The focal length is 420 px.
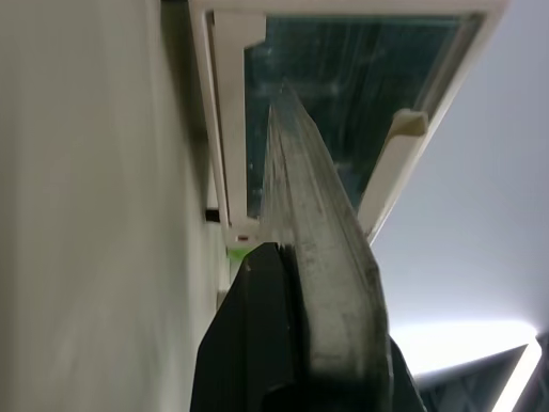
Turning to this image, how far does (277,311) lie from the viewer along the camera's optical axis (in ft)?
0.216

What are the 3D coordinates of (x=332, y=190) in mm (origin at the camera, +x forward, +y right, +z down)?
(77, 10, -3)

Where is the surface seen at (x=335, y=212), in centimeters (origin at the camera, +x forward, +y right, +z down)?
(7.2, 1.0, 0.1)

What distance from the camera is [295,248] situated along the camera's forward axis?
0.070 m

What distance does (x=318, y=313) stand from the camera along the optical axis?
6.1 centimetres

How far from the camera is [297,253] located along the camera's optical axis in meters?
0.069

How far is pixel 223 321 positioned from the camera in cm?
6.9

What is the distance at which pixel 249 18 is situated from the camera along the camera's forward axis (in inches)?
7.65

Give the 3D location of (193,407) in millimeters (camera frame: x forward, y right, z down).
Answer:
(60, -12, 30)

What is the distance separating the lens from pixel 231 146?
294mm

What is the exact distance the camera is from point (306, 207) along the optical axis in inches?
2.94

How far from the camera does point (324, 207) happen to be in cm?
7.3
